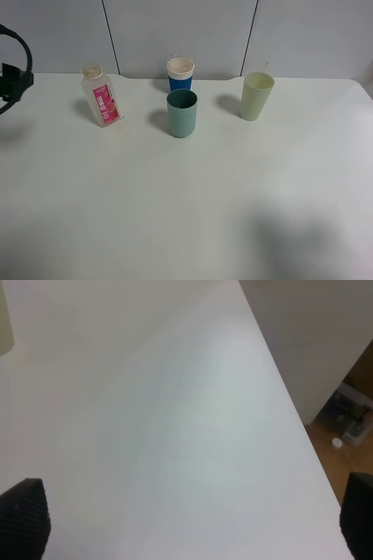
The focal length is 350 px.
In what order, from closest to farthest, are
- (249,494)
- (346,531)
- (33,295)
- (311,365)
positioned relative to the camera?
(346,531) < (249,494) < (33,295) < (311,365)

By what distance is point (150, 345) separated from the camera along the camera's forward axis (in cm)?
43.3

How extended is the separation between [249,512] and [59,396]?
22.9 centimetres

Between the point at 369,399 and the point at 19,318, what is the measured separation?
3.073 feet

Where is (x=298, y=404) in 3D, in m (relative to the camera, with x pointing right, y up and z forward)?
(0.327, 0.051, 1.017)

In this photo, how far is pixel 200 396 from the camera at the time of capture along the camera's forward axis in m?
0.383

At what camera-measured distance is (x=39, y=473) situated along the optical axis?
313mm

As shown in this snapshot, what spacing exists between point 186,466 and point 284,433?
4.22 inches

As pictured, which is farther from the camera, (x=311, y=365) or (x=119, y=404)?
(x=311, y=365)

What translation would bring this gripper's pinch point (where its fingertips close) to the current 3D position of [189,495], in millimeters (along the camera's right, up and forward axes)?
(-1, -33, 187)

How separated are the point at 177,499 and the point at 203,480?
0.031 meters

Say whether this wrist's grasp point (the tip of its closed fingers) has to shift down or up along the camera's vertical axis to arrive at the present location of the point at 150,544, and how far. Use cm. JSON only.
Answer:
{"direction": "down", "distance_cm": 6.5}

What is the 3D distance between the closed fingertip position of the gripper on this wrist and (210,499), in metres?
0.190

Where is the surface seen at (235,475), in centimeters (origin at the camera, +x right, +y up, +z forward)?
(4.6, -4.8, 32.2)

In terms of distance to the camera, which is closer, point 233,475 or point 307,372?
point 233,475

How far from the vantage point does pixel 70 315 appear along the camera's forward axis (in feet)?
1.532

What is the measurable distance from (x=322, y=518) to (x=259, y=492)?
0.055m

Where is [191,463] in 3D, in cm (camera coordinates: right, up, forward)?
(0.6, -3.9, 32.7)

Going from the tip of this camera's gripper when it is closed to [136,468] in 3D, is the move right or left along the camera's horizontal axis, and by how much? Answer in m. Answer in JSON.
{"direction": "left", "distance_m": 0.050}

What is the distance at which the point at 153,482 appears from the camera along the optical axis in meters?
0.313

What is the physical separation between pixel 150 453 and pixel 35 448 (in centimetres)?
10.7

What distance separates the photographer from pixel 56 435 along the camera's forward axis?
1.123ft

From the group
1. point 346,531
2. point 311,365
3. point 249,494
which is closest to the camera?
point 346,531

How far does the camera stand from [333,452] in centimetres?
112.4

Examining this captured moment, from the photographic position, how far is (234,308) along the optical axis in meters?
0.486

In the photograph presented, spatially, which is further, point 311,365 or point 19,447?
point 311,365

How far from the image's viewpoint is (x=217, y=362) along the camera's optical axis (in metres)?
0.417
